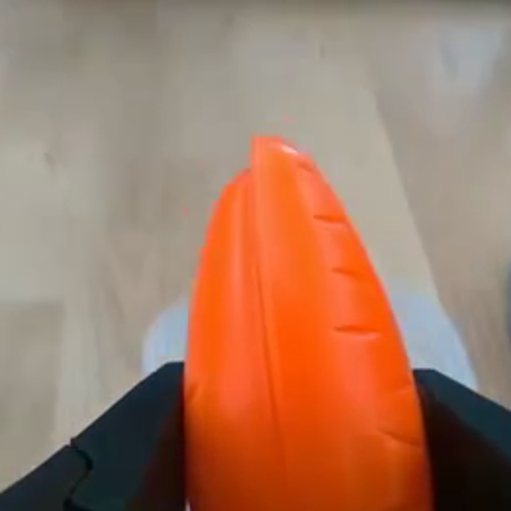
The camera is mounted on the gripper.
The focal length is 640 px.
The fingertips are 16.1 cm off the work surface.
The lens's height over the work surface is 26.1 cm.
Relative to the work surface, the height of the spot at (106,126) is 0.0 cm.
